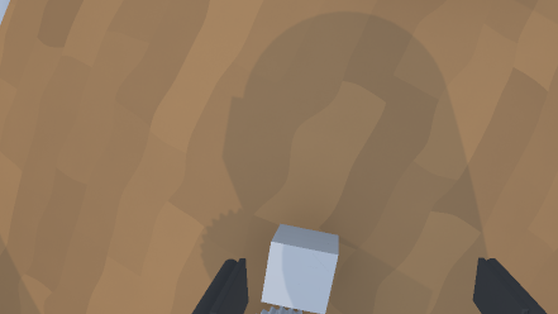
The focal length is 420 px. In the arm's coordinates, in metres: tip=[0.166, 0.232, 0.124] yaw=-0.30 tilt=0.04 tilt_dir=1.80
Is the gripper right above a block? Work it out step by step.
Block: at (300, 269)
Spot straight below the gripper: (357, 234)
Error right in the image ~ -0.022 m
Error up in the image ~ -0.007 m
Image right, in the arm's axes = (cos(yaw), sin(yaw)) = (cos(-0.30), sin(-0.30)) = (0.955, -0.296)
Image up, in the arm's axes = (-sin(yaw), cos(yaw)) = (0.296, 0.955)
Move = error right * image right + error up * image up = -0.022 * (0.955, -0.296) + (-0.007) * (0.296, 0.955) = (-0.023, 0.000) m
Goal = tip + move = (0.166, 0.232) + (-0.023, 0.000) = (0.143, 0.232) m
Length of the move = sqrt((-0.023)**2 + 0.000**2) = 0.023 m
Lined up (within 0.02 m)? 0.023 >= 0.02, so no
